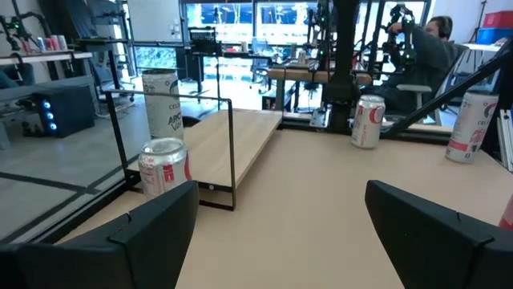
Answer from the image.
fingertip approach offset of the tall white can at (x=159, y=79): 341 millimeters
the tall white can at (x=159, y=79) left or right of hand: Left
